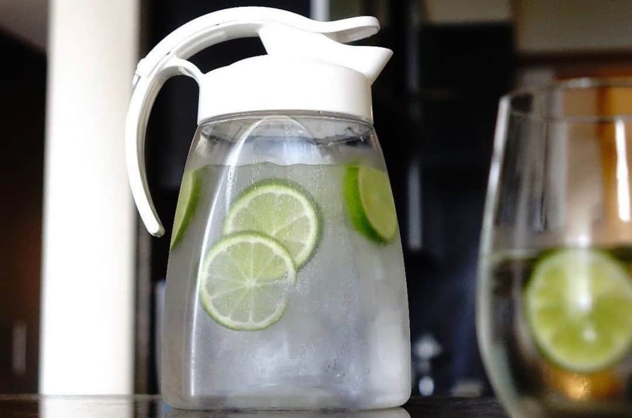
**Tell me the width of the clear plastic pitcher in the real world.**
roughly 130 mm

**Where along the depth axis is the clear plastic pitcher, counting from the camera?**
roughly 690 mm

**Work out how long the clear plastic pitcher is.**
roughly 226 mm

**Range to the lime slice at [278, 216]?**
roughly 695 mm

